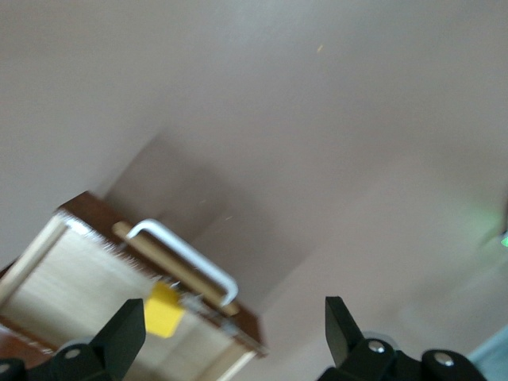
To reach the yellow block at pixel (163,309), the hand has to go left.
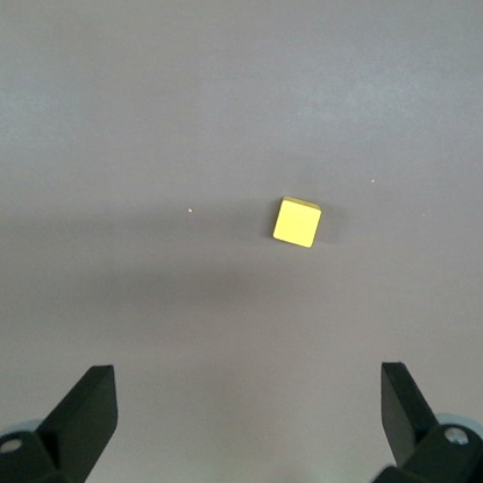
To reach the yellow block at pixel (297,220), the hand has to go right.
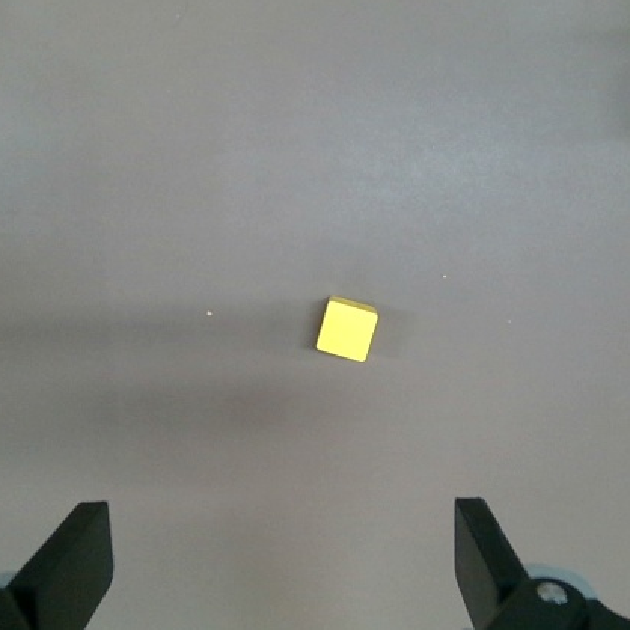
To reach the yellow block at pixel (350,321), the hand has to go right.
